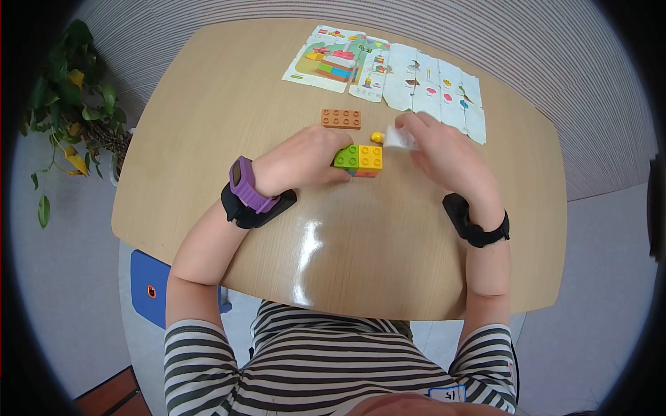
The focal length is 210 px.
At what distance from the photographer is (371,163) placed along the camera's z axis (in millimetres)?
272

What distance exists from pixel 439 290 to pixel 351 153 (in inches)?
10.19

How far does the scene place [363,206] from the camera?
0.313 metres

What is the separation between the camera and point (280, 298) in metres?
0.290

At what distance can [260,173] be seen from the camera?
0.201 metres

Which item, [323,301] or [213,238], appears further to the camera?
[323,301]

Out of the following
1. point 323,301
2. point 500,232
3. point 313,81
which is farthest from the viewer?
point 313,81

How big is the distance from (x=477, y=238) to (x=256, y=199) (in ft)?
0.829

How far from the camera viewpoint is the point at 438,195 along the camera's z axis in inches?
12.81

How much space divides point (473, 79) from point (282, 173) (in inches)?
19.49

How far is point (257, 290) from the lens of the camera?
28.8cm

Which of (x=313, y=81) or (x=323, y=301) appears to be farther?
(x=313, y=81)

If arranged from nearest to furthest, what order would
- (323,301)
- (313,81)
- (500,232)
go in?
(500,232) < (323,301) < (313,81)

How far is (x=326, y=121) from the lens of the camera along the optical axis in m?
0.313

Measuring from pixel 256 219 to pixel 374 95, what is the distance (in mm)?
286

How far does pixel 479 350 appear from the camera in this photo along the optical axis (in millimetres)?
180

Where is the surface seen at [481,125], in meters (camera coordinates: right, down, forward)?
(0.305, -0.176, 0.349)

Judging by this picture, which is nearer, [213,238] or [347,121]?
[213,238]

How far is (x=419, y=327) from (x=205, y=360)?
1.174 meters

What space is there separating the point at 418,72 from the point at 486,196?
320 mm

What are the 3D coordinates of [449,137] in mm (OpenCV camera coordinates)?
(119, -75, 194)

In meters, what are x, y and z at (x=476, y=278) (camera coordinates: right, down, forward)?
(0.204, 0.101, 0.251)

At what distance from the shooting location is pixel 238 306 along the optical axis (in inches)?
38.13
